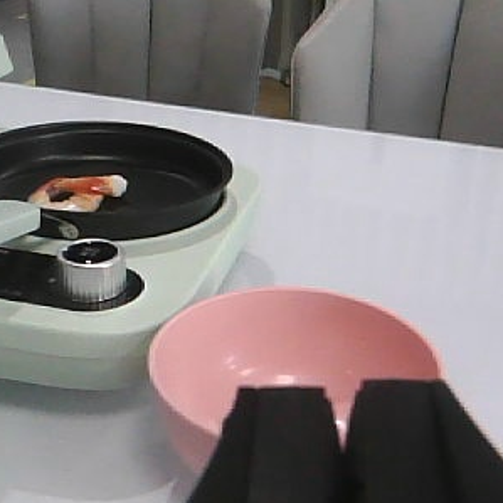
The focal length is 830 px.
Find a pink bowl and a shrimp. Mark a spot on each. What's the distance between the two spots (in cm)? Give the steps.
Pink bowl: pixel (258, 337), depth ≈ 41.6 cm
Shrimp: pixel (76, 194), depth ≈ 50.1 cm
Offset across the image ≈ 13.8 cm
Depth offset = 50.1 - 41.6 = 8.5 cm
Straight-line distance = √(offset across the image² + depth offset²) = √(13.8² + 8.5²) = 16.2 cm
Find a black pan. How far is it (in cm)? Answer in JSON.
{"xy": [177, 172], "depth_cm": 57.9}
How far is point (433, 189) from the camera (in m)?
0.771
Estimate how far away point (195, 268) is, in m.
0.447
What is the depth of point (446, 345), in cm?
51.8
